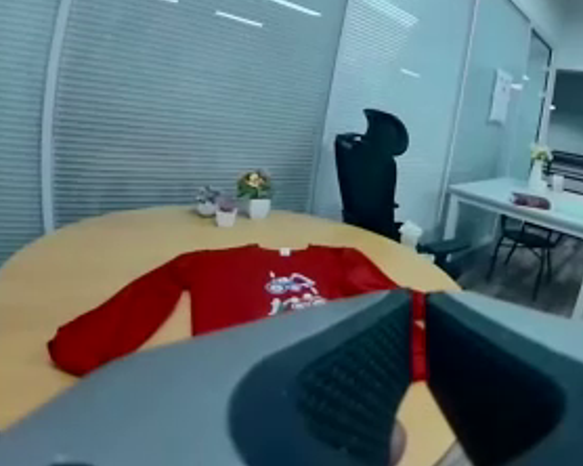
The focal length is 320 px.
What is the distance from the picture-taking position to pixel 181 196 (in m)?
1.30

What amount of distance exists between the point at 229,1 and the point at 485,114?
2.07 metres

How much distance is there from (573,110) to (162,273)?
177.17 inches

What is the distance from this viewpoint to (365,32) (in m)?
1.31

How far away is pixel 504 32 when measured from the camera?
1.81 m

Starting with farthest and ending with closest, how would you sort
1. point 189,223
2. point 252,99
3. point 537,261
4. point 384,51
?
point 537,261 > point 384,51 > point 252,99 > point 189,223

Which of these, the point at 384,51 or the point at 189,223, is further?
the point at 384,51

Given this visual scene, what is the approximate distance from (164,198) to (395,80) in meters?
1.25

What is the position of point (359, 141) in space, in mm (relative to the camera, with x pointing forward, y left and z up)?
(1190, -252, 350)

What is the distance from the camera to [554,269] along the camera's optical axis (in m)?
2.21

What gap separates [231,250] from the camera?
0.82 meters

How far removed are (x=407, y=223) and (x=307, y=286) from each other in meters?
0.95

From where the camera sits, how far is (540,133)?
2.75m

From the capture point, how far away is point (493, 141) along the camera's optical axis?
2.25 metres

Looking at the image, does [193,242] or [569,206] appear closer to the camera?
[193,242]

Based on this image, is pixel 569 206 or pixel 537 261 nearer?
pixel 569 206

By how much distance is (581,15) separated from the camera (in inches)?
76.18

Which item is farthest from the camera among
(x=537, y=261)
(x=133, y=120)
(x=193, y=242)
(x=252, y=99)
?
(x=537, y=261)

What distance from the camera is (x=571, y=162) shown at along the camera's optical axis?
8.956 ft

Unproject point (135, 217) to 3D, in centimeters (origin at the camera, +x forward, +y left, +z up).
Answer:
(96.7, 45.0, 2.8)

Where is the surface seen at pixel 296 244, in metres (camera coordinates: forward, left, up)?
(0.928, -0.014, -0.032)

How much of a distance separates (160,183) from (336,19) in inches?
39.90

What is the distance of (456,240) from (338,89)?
889mm
